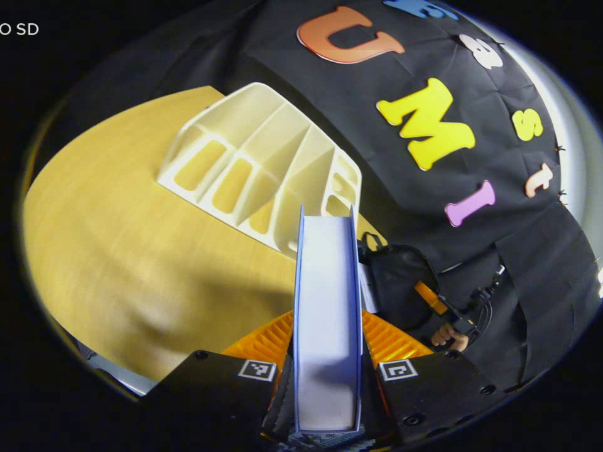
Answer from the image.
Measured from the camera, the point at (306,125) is 37.7 centimeters away.
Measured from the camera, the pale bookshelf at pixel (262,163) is 46.7 centimeters away.
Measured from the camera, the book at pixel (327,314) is 10.3 centimeters away.
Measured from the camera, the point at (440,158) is 60.4 centimeters away.
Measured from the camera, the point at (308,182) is 41.9 centimeters away.
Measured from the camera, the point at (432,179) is 67.2 centimeters away.
